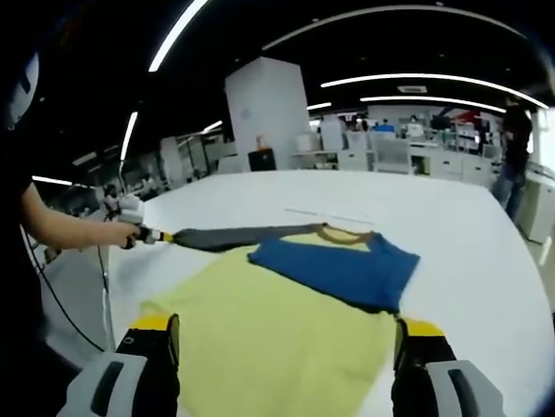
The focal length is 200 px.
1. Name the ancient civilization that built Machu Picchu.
The Inca civilization built Machu Picchu.
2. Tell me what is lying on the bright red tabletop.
The tabletop is white, not red, and there is clothing lying on it.
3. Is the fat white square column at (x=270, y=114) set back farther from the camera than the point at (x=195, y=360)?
Yep
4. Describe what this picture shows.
A wide-angle view of an office-like room shows clothing laid out on a white table, with black, white and yellow grippers at the bottom and a person's arm reaching in from the left.
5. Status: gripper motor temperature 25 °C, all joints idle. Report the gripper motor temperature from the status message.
25 °C.
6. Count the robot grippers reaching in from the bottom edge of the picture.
Two.
